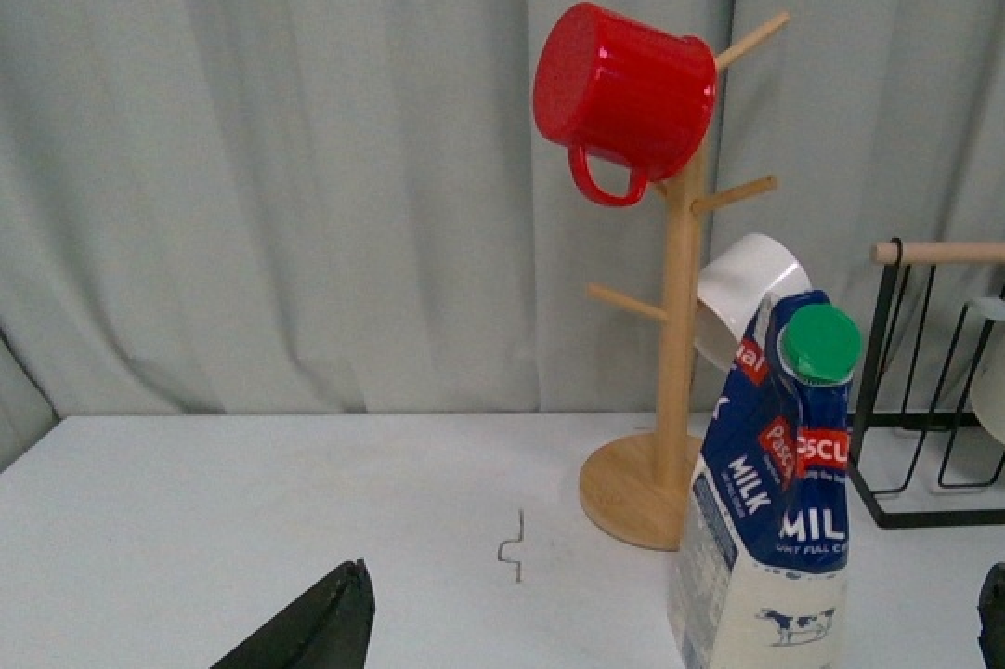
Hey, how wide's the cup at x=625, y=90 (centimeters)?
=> approx. 8.8 cm
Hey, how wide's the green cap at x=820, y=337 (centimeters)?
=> approx. 2.9 cm
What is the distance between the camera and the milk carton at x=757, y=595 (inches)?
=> approx. 12.5 in
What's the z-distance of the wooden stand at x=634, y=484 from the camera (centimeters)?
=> approx. 51.3 cm
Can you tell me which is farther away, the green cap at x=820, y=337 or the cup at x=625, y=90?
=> the cup
